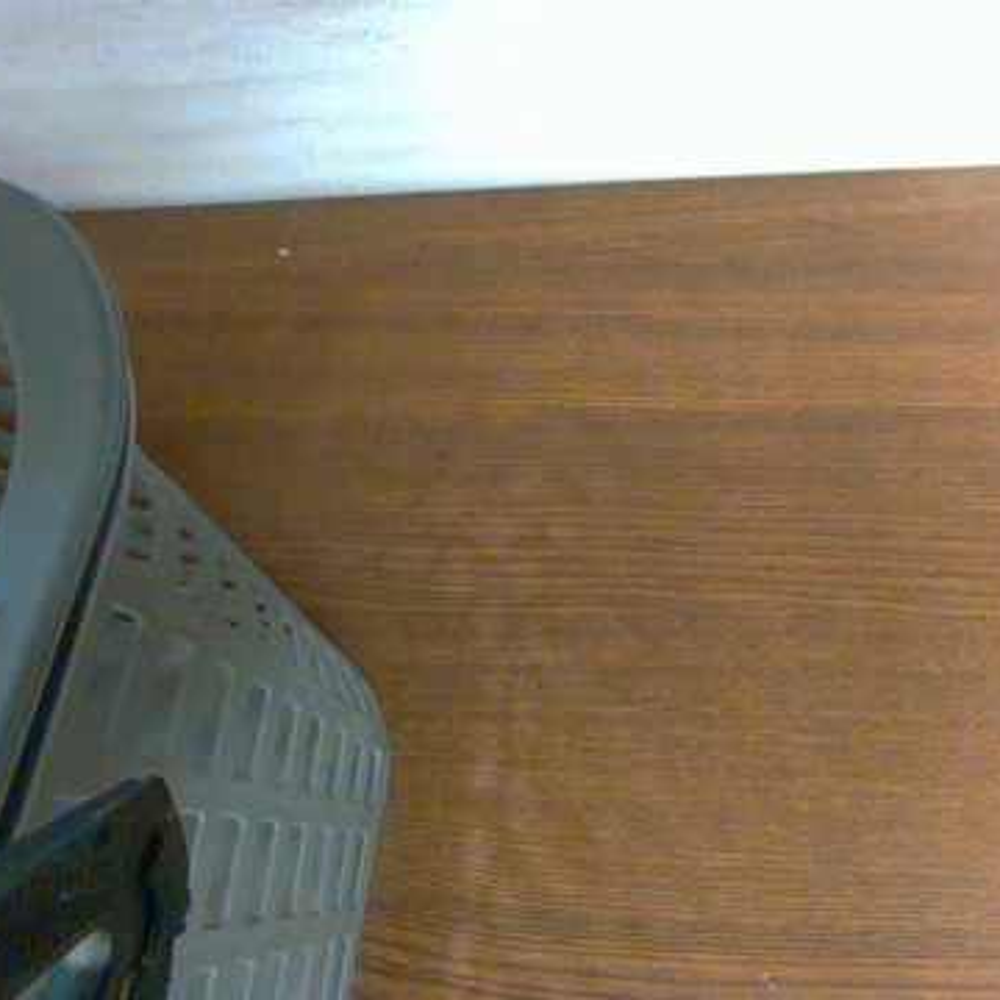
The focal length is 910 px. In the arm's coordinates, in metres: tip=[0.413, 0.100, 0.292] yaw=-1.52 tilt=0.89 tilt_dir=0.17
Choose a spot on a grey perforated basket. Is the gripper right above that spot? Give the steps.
Grey perforated basket: at (23, 640)
Going straight down, the gripper lands at: (727, 886)
Error right in the image ≈ -0.101 m
Error up in the image ≈ 0.029 m
Image right, in the arm's axes = (cos(yaw), sin(yaw)) = (cos(-1.52), sin(-1.52)) = (0.051, -0.999)
Image up, in the arm's axes = (-sin(yaw), cos(yaw)) = (0.999, 0.051)
Move = error right · image right + error up · image up = -0.101 · (0.051, -0.999) + 0.029 · (0.999, 0.051) = (0.024, 0.102) m
New position = tip + move = (0.413, 0.100) + (0.024, 0.102) = (0.437, 0.202) m
Distance to move = √(0.024² + 0.102²) = 0.105 m
Lined up (within 0.02 m)? 0.105 ≥ 0.02, so no
